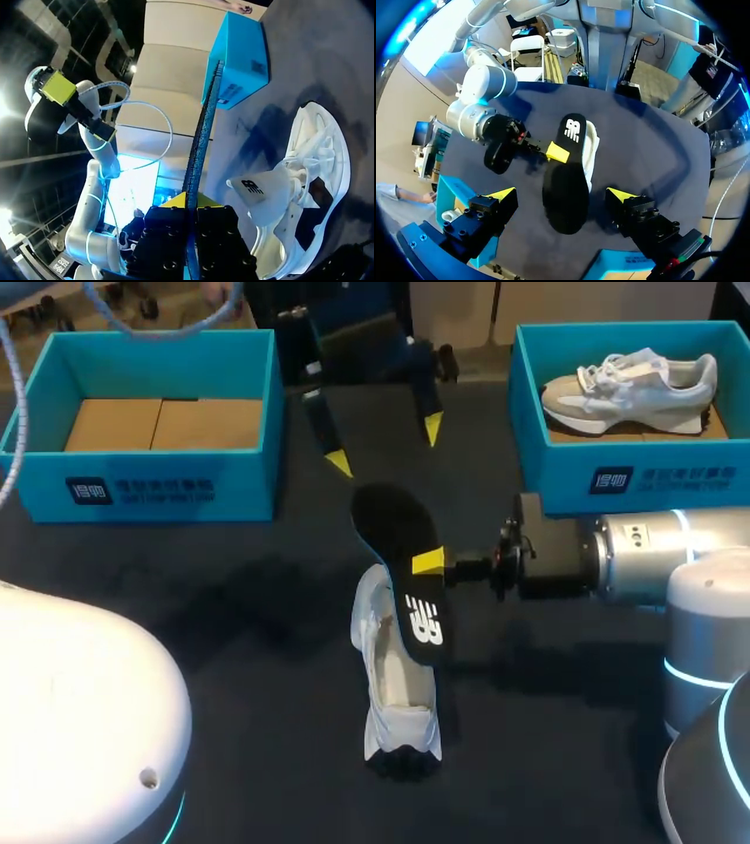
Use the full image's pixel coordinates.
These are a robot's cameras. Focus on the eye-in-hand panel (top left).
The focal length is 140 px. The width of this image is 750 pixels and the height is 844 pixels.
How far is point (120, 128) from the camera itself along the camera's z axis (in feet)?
5.813

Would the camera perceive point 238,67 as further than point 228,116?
No

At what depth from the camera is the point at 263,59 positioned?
33.4 cm

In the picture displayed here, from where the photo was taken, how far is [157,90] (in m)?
1.967

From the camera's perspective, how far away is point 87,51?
9.570 feet

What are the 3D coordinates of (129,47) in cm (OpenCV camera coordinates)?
(-227.4, -359.1, 426.6)

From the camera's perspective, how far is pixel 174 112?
1889mm

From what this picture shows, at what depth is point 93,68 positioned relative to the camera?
11.482ft

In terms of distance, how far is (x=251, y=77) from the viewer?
33.7 cm

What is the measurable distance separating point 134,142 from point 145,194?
0.722 meters

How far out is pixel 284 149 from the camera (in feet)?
0.831

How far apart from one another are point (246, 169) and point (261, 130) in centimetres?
13.5

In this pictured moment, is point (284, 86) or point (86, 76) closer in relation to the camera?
point (284, 86)

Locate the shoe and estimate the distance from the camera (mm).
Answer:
(303, 185), 109 mm

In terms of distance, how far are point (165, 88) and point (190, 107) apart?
49.0cm

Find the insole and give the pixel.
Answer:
[203,144]

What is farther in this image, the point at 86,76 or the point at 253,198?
the point at 86,76

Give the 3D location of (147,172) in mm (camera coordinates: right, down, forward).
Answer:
(-532, 438, 1826)

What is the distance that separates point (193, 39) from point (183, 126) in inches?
55.62
